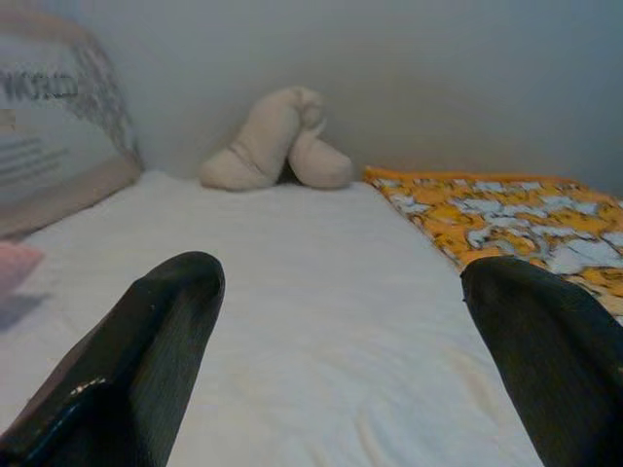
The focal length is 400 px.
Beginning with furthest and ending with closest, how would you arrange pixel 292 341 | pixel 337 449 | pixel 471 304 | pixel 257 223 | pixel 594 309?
pixel 257 223 → pixel 292 341 → pixel 337 449 → pixel 471 304 → pixel 594 309

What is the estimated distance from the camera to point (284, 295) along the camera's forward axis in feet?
1.964

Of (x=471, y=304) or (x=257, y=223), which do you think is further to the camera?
(x=257, y=223)

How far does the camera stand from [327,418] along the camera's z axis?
0.376 m

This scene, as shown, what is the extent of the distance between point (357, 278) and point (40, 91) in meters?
0.841

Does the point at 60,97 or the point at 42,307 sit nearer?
the point at 42,307

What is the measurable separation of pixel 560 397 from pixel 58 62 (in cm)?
125.2

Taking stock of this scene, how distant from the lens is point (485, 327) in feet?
0.314

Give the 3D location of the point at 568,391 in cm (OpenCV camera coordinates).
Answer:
(4.3, 2.7, 6.7)

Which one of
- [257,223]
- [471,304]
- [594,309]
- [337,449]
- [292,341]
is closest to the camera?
[594,309]

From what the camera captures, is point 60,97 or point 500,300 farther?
point 60,97

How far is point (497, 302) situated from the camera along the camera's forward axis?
8.9 cm

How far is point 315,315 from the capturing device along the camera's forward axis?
54.8 centimetres

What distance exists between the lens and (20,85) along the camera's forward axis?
0.855 m

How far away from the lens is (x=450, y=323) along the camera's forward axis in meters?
0.537

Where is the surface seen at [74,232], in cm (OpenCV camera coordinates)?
(-49.5, -0.1, 81.4)

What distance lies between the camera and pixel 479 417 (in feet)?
1.250

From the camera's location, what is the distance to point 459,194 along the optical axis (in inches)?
46.42

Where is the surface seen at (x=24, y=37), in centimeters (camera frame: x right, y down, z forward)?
(-66.4, -44.6, 90.8)

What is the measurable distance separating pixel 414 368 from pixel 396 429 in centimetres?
9.5

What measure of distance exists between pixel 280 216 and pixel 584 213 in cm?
78.1

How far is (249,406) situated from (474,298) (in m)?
0.341

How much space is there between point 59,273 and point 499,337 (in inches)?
27.67
